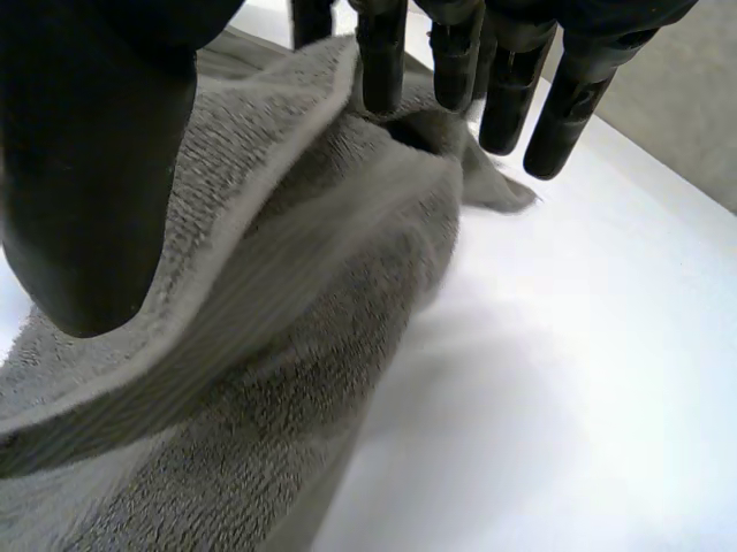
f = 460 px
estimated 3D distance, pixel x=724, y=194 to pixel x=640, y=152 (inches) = 4.8
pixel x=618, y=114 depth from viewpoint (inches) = 28.5
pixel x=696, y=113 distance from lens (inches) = 25.0
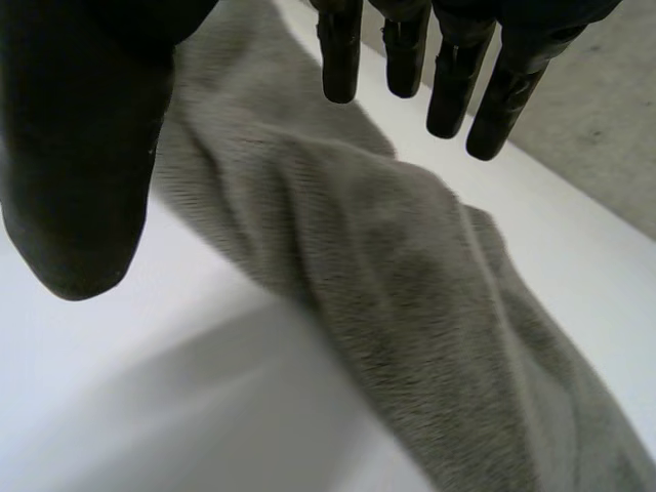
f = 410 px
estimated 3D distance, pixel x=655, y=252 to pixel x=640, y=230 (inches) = 1.9
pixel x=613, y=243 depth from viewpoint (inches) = 20.9
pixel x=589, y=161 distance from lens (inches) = 23.7
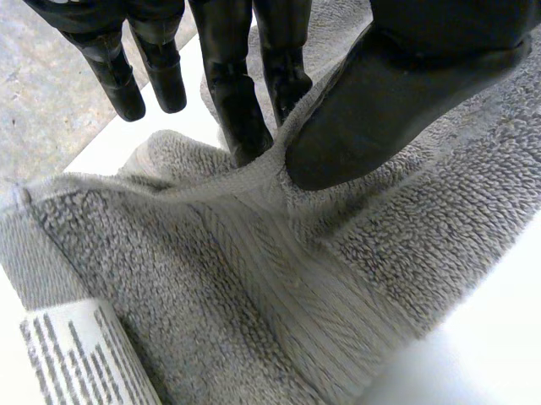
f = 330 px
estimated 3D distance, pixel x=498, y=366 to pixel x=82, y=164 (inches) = 23.3
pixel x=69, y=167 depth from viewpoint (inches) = 22.2
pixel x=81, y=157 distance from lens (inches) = 22.2
